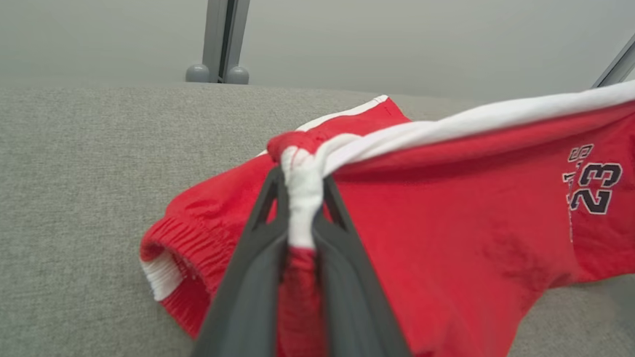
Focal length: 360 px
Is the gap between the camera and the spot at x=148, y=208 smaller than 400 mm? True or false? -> true
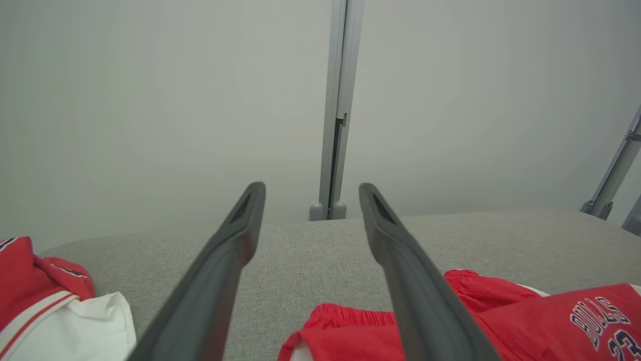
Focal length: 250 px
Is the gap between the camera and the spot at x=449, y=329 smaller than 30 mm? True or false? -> false
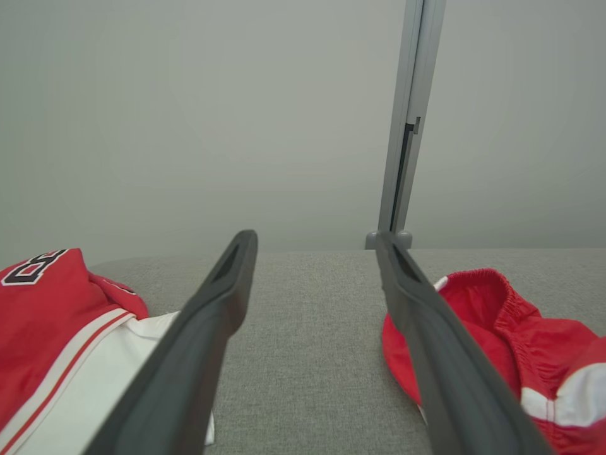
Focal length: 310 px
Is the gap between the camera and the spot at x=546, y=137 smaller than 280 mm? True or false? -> false
